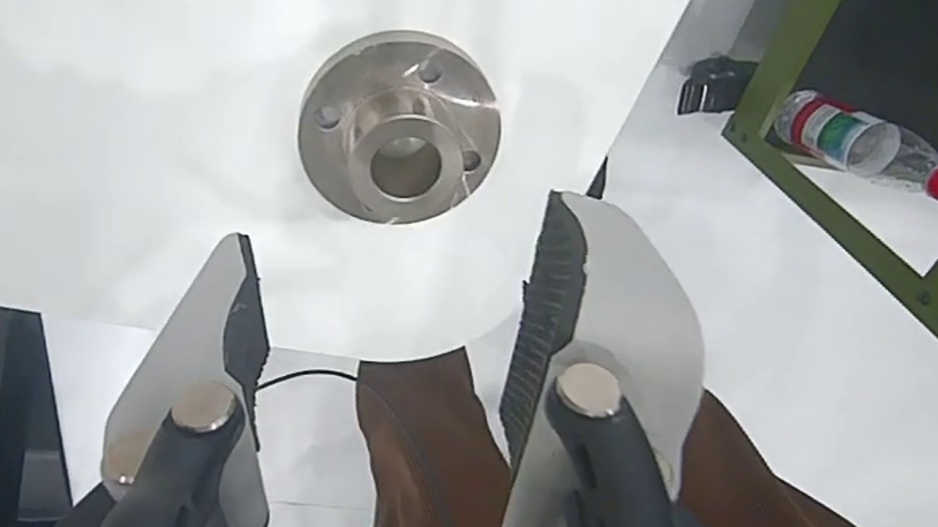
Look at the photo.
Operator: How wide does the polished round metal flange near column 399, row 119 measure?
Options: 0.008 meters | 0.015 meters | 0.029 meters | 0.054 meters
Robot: 0.054 meters
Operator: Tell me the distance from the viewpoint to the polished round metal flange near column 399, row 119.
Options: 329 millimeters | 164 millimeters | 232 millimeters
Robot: 164 millimeters
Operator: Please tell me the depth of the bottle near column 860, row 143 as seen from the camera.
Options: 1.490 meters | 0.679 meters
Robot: 0.679 meters
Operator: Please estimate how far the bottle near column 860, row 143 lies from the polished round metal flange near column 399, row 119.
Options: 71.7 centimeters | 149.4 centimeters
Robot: 71.7 centimeters
